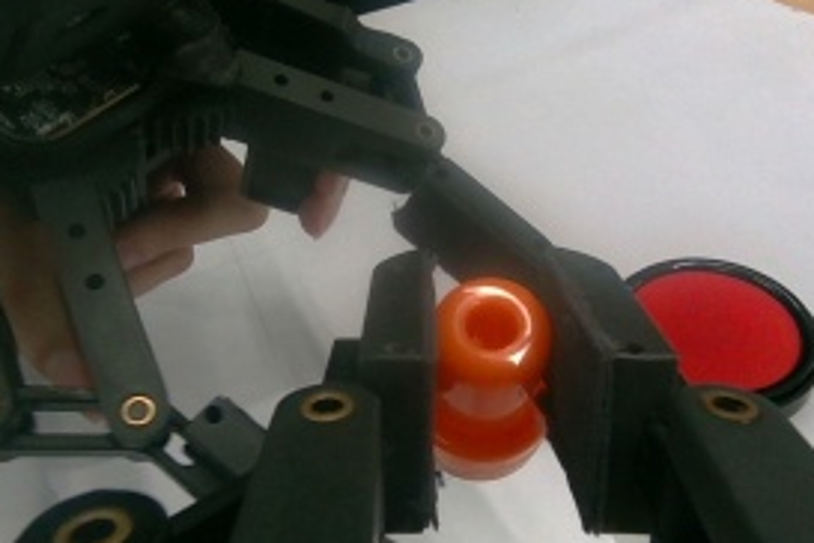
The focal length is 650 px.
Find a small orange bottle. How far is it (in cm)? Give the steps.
Location: (490, 317)
Opposite edges: (490, 479), (496, 279)
Size in pixels = √((496 - 490)² + (479 - 279)²) = 200 px
Physical size ≈ 2.9 cm
Depth = focal length · physical size / size in pixels = 650 · 2.9 / 200 = 9.4 cm
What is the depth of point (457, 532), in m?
0.186
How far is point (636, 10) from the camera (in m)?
0.450
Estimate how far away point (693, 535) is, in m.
0.066
